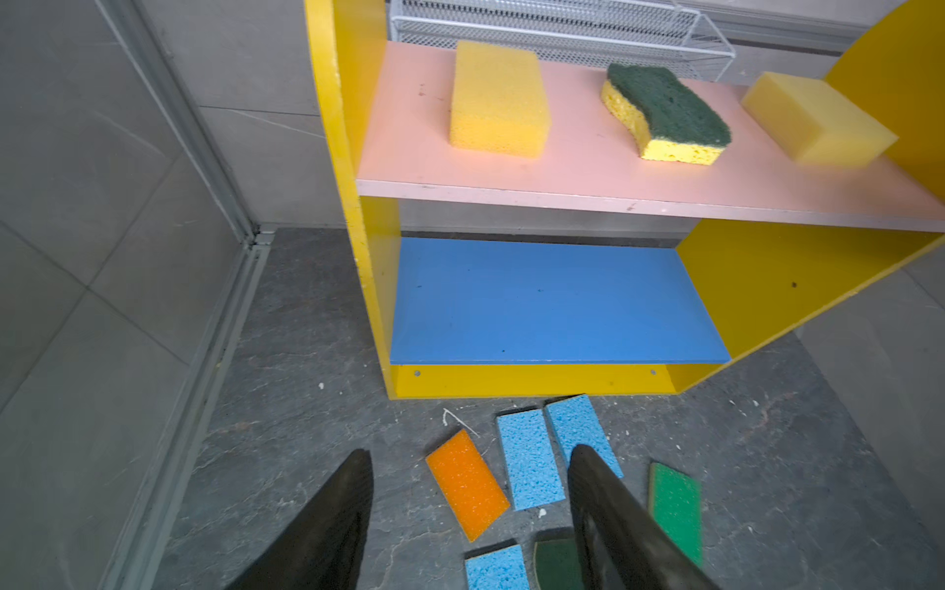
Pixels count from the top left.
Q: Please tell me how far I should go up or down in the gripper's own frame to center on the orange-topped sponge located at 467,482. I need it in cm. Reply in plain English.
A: Move 36cm down.
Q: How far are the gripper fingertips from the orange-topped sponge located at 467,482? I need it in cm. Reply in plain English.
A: I estimate 43cm.
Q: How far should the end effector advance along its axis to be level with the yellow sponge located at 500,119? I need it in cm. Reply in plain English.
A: 18cm in the pointing direction.
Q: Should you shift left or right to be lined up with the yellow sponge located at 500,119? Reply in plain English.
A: Hmm, right.
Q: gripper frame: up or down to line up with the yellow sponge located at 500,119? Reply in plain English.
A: You'd move up.
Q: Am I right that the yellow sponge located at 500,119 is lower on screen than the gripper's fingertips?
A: No.
